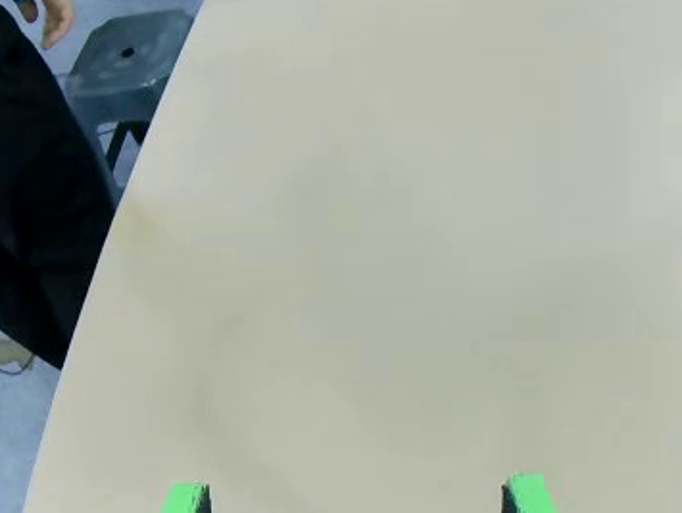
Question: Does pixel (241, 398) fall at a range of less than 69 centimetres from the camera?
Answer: Yes.

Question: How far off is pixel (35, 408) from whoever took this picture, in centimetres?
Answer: Estimated at 146.0 centimetres.

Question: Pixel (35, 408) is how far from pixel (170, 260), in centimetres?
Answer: My estimate is 116.2 centimetres.

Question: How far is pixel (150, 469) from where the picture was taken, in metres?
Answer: That's 0.416 metres.

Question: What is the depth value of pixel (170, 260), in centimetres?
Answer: Maybe 50.5 centimetres.

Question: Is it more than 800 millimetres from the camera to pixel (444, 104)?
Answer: No.

